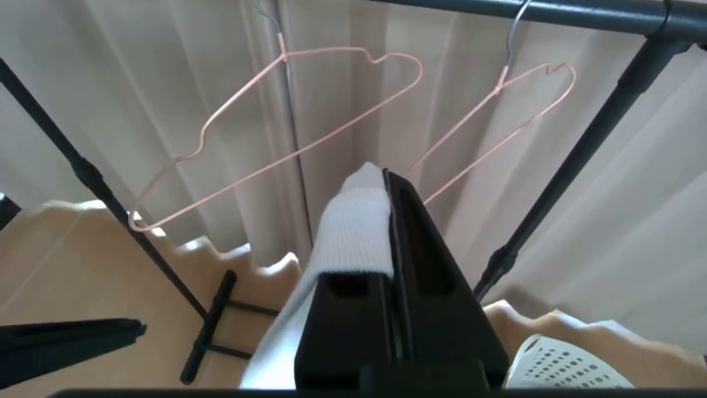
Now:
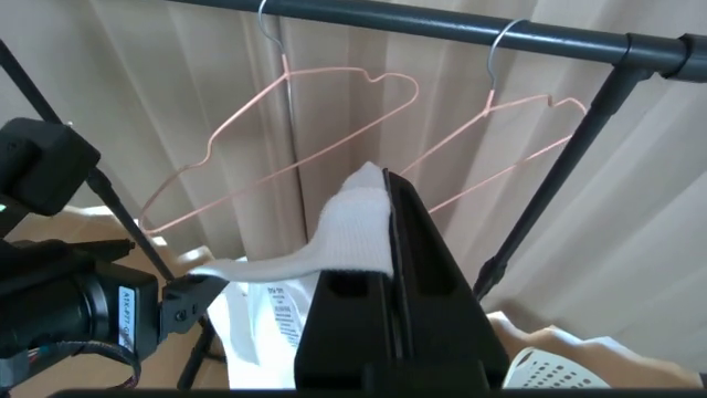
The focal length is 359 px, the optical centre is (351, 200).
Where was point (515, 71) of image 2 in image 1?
[527, 47]
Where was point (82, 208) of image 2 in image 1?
[76, 203]
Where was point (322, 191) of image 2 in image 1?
[323, 180]
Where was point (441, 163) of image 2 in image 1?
[446, 147]
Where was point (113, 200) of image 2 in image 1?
[105, 193]
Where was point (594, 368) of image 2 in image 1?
[600, 353]
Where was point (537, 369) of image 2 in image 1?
[543, 356]
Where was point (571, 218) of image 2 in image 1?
[580, 202]
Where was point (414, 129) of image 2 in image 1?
[419, 113]
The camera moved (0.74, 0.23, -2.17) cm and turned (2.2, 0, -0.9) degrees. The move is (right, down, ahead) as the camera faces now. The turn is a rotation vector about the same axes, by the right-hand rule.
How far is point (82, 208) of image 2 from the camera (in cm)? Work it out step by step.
Match in image 1: (76, 203)
Lens distortion: small
With the camera's turn undone = (76, 203) rotated by (-2.2, 0, 0.9) degrees = (76, 212)
Parallax in x = 76 - 82 = -6 px, too small to triangulate
Depth ≈ 159.0 cm
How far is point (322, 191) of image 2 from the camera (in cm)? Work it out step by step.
Match in image 1: (323, 180)
Lens distortion: small
With the camera's turn undone = (323, 180) rotated by (-2.2, 0, 0.9) degrees = (323, 193)
Parallax in y = 193 - 191 = 2 px, too small to triangulate
Depth ≈ 95.3 cm
